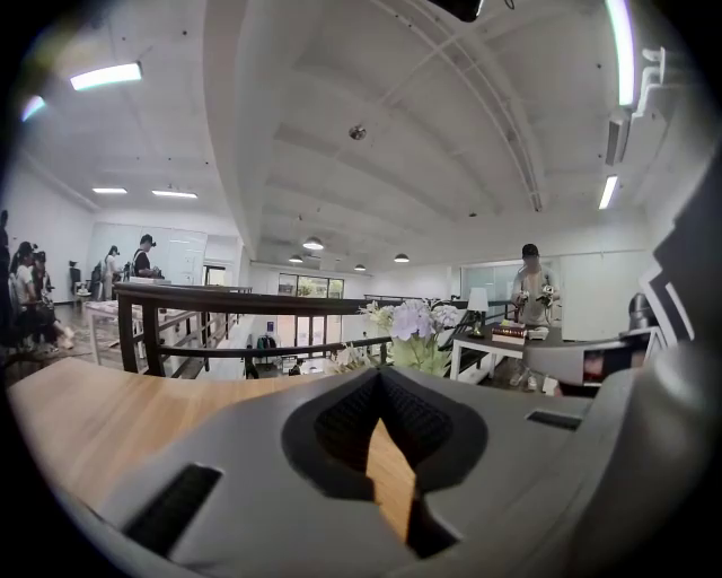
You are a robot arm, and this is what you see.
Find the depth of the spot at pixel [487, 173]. The depth is 2.70m.
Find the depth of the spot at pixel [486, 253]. The depth is 4.55m.
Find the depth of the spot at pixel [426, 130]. The depth is 2.00m.
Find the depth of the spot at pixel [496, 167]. The depth is 2.46m.
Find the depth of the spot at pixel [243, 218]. The depth is 2.33m.
